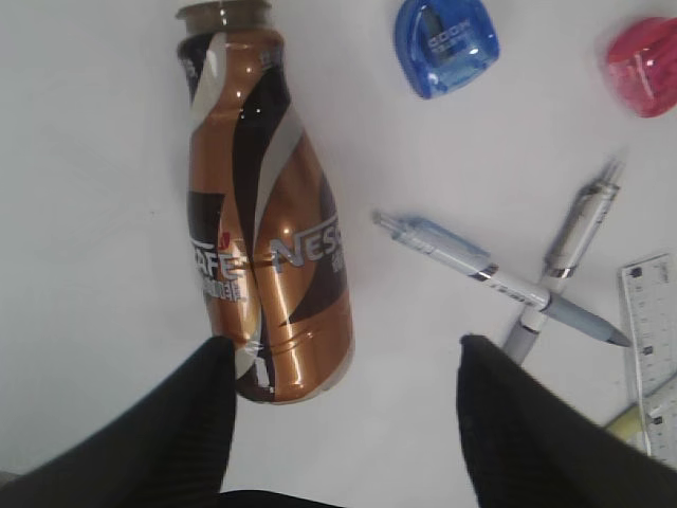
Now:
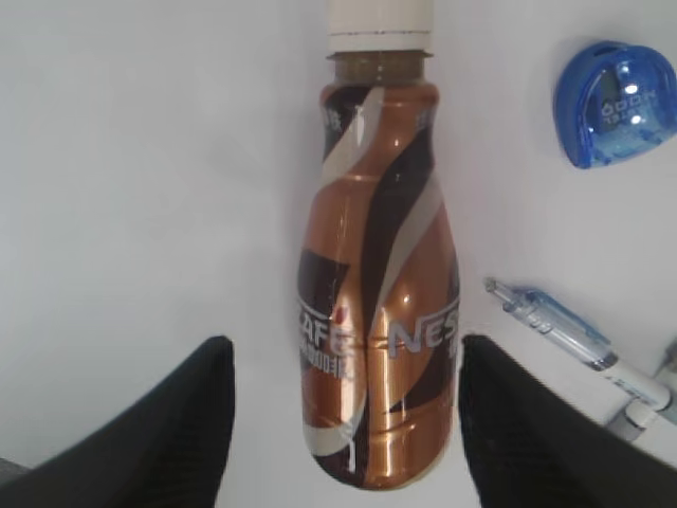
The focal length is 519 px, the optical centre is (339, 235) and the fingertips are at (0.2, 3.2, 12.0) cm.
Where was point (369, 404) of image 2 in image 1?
[266, 320]
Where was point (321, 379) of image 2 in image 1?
[220, 306]
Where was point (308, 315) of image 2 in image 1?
[199, 250]
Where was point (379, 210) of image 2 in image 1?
[243, 141]
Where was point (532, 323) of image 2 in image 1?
[417, 245]
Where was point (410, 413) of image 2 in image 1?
[306, 322]
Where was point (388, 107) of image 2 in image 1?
[233, 49]
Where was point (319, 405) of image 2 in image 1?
[225, 331]
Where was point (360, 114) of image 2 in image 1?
[210, 58]
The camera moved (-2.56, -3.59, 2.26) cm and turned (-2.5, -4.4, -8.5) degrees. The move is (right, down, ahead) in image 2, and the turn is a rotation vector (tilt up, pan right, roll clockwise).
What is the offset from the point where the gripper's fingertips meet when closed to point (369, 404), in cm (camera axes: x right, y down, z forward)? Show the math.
In image 1: (266, 320)
Lens distortion: small
Without the rotation = (266, 320) rotated by (2.5, 4.4, 8.5) degrees = (297, 288)
Disparity in y = 288 - 404 = -116 px
Pixels from centre = 288 - 235 = 53 px
Depth = (focal length * move down - pixels from centre * move ahead) / disparity = (519 * (-3.59) - 53 * 2.26) / (-116) = (-1863.21 - 119.78) / (-116) = -1982.99 / (-116) = 17.1 cm
Right of the camera = (x - centre x) * depth / focal length = (369 - 339) * 17.1 / 519 = 1.0 cm
Down from the camera = (y - centre y) * depth / focal length = (404 - 235) * 17.1 / 519 = 5.6 cm
Offset = (right, down, depth) - fingertips = (1.0, 5.6, 17.1) - (0.2, 3.2, 12.0) = (0.8, 2.4, 5.1) cm
Would the fingertips close on that exact spot? no
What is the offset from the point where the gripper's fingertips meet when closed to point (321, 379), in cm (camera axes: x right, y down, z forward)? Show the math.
In image 1: (220, 306)
Lens distortion: small
Without the rotation = (220, 306) rotated by (2.5, 4.4, 8.5) degrees = (254, 267)
Disparity in y = 267 - 379 = -112 px
Pixels from centre = 267 - 235 = 32 px
Depth = (focal length * move down - pixels from centre * move ahead) / disparity = (519 * (-3.59) - 32 * 2.26) / (-112) = (-1863.21 - 72.32) / (-112) = -1935.53 / (-112) = 17.3 cm
Right of the camera = (x - centre x) * depth / focal length = (321 - 339) * 17.3 / 519 = -0.6 cm
Down from the camera = (y - centre y) * depth / focal length = (379 - 235) * 17.3 / 519 = 4.8 cm
Offset = (right, down, depth) - fingertips = (-0.6, 4.8, 17.3) - (0.2, 3.2, 12.0) = (-0.8, 1.6, 5.3) cm
Would the fingertips close on that exact spot? no
